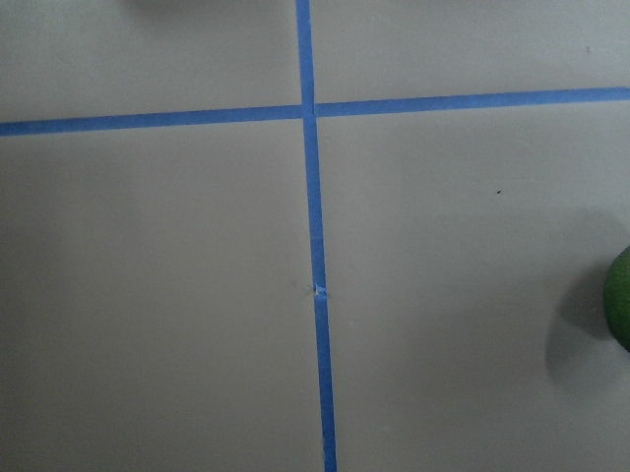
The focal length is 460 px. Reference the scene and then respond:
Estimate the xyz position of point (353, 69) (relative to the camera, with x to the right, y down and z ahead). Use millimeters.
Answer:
(28, -123, 333)

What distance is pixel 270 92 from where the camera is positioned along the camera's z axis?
334 mm

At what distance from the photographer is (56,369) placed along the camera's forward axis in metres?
0.352

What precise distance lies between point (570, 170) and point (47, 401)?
43.5 cm

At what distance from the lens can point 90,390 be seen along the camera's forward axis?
0.353 metres

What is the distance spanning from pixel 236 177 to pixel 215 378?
0.507 feet

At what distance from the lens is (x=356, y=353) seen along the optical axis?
0.351 m

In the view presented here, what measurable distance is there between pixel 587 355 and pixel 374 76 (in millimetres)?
267

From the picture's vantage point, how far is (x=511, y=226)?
0.342m

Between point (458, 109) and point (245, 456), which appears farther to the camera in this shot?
point (245, 456)

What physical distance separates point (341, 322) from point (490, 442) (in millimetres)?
151

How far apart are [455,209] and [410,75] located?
0.341 feet

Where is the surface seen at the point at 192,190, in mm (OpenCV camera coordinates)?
(-91, -36, 340)

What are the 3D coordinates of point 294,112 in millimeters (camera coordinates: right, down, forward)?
(-15, -92, 335)

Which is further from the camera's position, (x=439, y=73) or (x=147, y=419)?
(x=147, y=419)

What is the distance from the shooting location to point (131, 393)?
354mm

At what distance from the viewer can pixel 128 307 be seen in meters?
0.348

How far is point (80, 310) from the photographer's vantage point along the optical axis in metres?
0.348

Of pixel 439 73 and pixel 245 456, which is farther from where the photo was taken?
pixel 245 456

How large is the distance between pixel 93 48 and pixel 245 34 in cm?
11.2

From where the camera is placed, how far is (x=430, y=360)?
351 millimetres
